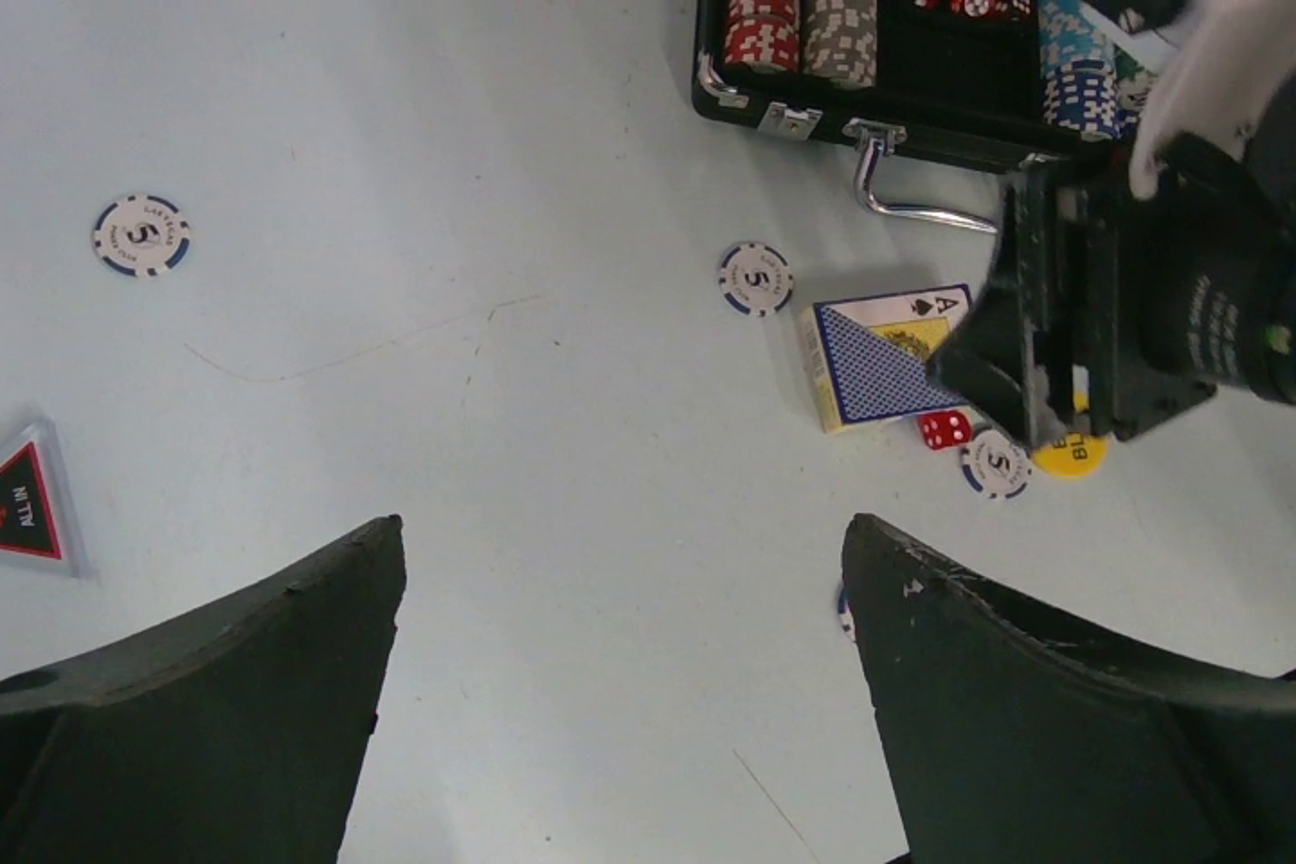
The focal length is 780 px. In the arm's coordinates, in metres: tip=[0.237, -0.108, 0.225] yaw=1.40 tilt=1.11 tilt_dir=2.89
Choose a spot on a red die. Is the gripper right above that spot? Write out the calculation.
Red die: pixel (944, 427)
Where the gripper would land: (548, 580)
Error right in the picture ≈ 0.204 m
Error up in the picture ≈ 0.080 m
Picture right, in the arm's axes = (cos(yaw), sin(yaw)) = (cos(1.40), sin(1.40)) = (0.170, 0.985)
Picture up, in the arm's axes = (-sin(yaw), cos(yaw)) = (-0.985, 0.170)
Move = error right * picture right + error up * picture up = 0.204 * (0.170, 0.985) + 0.080 * (-0.985, 0.170) = (-0.044, 0.215) m
New position = tip + move = (0.237, -0.108) + (-0.044, 0.215) = (0.193, 0.107) m
Length of the move = sqrt((-0.044)^2 + 0.215^2) = 0.219 m
Lined up (within 0.02 m)? 0.219 >= 0.02, so no
